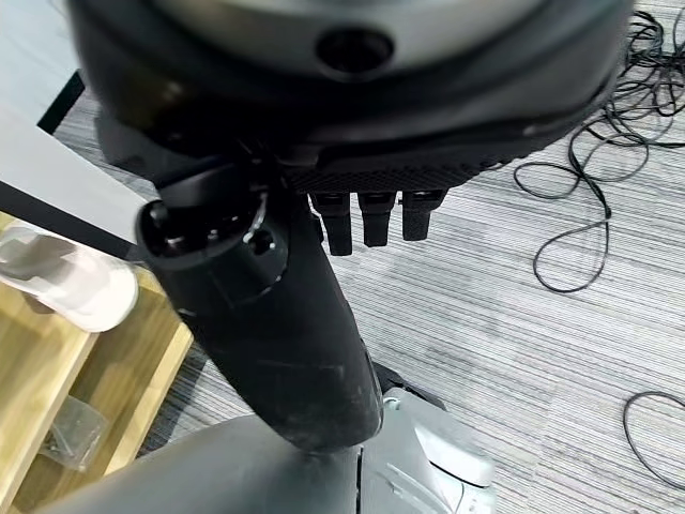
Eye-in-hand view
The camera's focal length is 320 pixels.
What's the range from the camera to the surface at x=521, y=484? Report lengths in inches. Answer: That's 19.1 in.
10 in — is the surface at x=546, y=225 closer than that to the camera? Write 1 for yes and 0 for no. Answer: 0
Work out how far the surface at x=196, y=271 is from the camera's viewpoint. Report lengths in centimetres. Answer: 6.1 cm, roughly.
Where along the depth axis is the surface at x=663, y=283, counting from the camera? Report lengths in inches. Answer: That's 20.6 in.
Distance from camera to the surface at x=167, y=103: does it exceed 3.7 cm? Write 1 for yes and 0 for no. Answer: 1
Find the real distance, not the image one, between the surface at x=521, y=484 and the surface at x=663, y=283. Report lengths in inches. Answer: Roughly 15.4 in.
